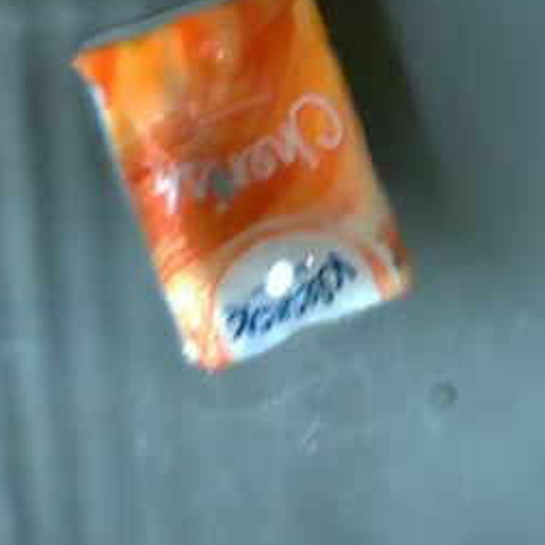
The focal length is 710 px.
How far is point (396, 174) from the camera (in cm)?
17.5
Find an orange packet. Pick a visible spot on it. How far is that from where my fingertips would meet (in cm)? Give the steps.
Where the fingertips would meet: at (195, 456), depth ≈ 9.5 cm
Orange packet: at (243, 171), depth ≈ 14.4 cm
Ahead = object depth - fingertip depth = 14.4 - 9.5 = 4.9 cm
Right of the fingertips ≈ 0.9 cm
Down from the fingertips ≈ -4.1 cm
Straight-line distance = sqrt(ahead^2 + right^2 + down^2) = sqrt(4.9^2 + 0.9^2 + (-4.1)^2) = 6.5 cm
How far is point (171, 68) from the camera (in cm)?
14.3
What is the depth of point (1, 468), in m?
0.202
